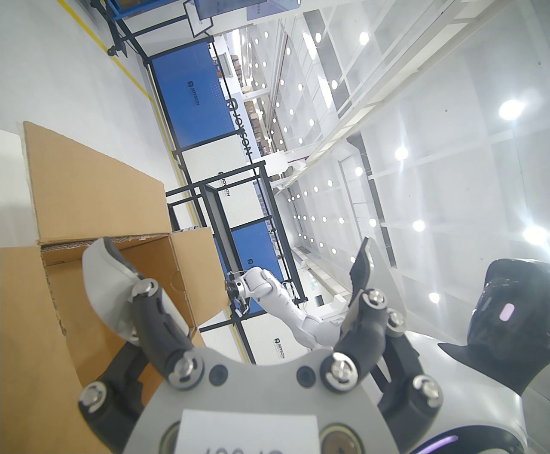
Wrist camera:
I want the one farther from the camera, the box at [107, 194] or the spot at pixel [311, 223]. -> spot at pixel [311, 223]
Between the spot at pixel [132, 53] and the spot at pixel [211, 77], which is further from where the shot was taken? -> spot at pixel [211, 77]
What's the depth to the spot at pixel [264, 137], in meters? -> 6.44
